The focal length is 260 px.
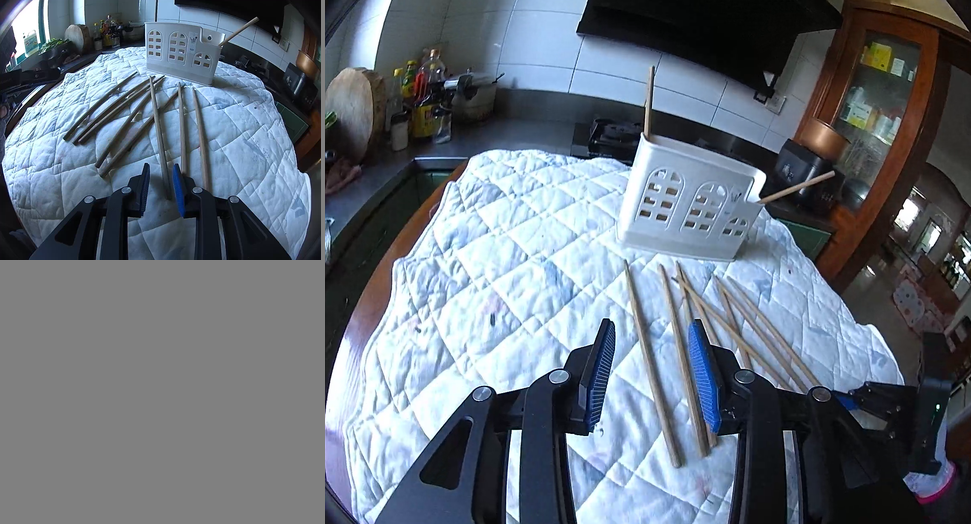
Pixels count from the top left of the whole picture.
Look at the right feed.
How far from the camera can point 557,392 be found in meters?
0.07

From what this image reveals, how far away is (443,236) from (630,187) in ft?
0.85

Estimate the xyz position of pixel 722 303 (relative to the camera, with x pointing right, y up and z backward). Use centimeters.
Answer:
(9.4, -5.4, -32.2)

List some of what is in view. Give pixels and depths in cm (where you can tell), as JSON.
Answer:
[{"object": "wooden glass-front cabinet", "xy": [879, 96]}, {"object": "round wooden table", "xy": [363, 308]}, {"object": "white plastic utensil holder", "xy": [691, 207], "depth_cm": 32.5}, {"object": "round wooden board", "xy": [351, 104]}, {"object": "dark counter", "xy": [512, 134], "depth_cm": 66.7}, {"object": "gas hob", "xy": [610, 134], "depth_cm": 76.8}]

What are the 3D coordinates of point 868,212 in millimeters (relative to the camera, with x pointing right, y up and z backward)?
(947, 213, -818)

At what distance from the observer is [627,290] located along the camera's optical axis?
29.4 cm

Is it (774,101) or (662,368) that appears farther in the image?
(774,101)

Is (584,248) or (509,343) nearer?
(509,343)

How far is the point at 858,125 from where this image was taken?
845 mm

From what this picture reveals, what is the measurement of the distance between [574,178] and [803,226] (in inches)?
33.56

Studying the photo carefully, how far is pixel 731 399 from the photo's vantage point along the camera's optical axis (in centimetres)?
7.1

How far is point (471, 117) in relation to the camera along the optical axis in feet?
2.15

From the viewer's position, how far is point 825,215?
99.3cm

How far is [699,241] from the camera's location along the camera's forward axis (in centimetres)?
36.4

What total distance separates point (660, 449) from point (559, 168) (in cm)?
50.3

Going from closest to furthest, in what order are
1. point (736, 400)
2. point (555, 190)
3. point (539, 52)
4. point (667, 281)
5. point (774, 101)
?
1. point (736, 400)
2. point (667, 281)
3. point (555, 190)
4. point (539, 52)
5. point (774, 101)

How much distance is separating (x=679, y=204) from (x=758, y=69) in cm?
104.5

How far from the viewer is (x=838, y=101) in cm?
89.1
